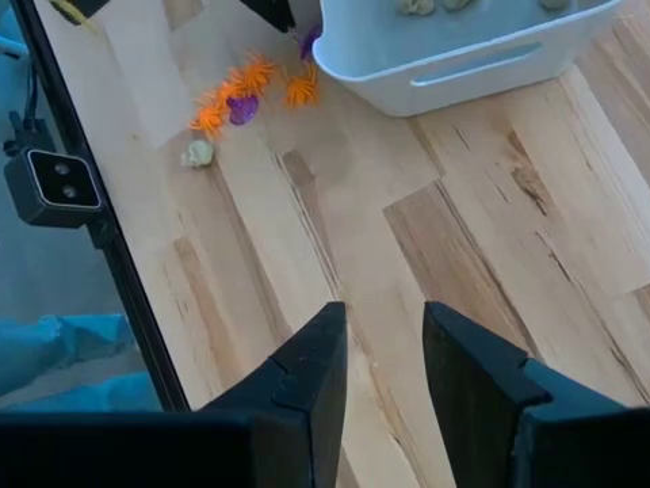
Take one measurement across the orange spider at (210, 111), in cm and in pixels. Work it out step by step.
Physical span ≈ 2.7 cm
Edge pixels: (203, 131), (216, 95)
Apparent span = √((216 - 203)² + (131 - 95)²) = 38 px
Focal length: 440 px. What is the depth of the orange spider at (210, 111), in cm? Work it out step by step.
Depth = focal length · physical span / apparent span = 440 · 2.7 / 38 = 31.3 cm
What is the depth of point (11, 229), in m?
1.52
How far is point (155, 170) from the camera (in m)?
0.32
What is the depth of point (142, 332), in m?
0.32
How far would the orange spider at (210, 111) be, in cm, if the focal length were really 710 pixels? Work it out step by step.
Depth = focal length · physical span / apparent span = 710 · 2.7 / 38 = 50.4 cm
